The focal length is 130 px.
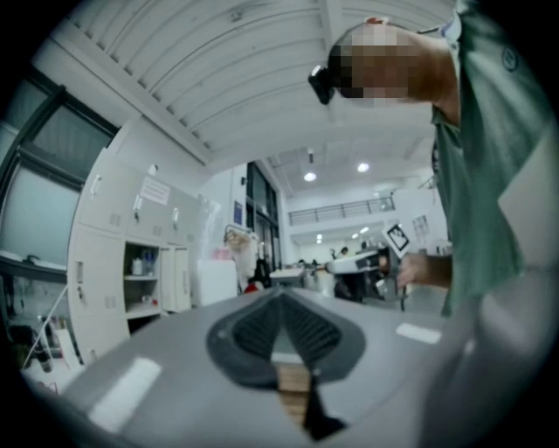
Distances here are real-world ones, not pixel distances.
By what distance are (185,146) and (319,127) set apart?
1702 mm

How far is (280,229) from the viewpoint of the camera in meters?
5.84

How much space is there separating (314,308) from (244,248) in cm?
224.4

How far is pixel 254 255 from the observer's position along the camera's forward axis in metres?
2.08

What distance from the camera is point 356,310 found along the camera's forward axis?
5.9cm

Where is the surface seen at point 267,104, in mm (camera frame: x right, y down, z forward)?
(-148, -1395, 1209)

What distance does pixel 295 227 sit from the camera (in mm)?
6525

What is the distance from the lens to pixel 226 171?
232.1 centimetres

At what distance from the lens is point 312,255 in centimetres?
635.5

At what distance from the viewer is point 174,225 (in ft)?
2.73

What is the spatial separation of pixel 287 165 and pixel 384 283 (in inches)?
224.80

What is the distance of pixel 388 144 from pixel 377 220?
340.3cm

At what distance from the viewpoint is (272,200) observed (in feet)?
19.30

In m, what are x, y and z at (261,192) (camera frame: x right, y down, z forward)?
(-0.724, -1.228, 4.941)

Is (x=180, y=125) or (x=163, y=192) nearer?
(x=163, y=192)

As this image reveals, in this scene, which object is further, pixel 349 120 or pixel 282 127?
pixel 282 127

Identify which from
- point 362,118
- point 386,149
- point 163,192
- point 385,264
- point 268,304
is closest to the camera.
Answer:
point 268,304
